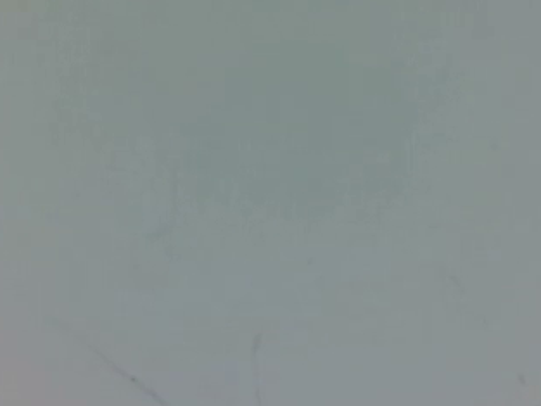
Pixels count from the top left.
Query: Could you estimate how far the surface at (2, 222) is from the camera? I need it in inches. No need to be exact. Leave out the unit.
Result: 23
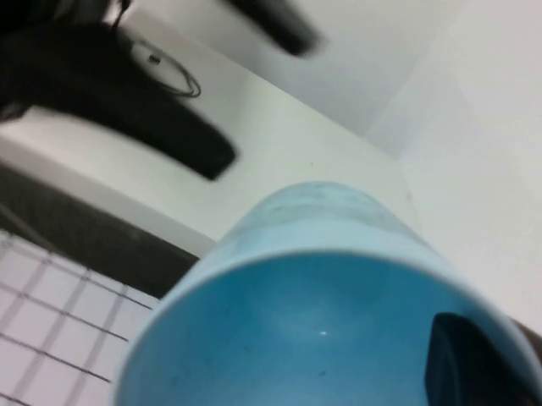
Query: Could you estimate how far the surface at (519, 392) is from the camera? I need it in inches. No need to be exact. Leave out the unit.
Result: 3
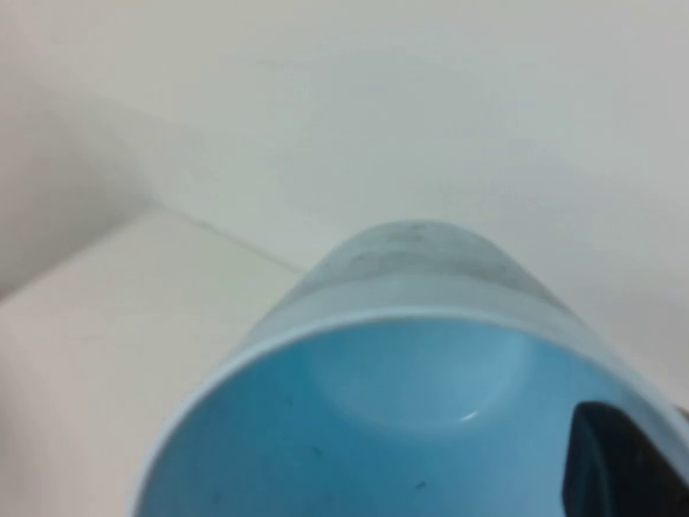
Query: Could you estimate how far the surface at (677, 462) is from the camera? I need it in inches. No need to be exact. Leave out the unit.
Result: 4
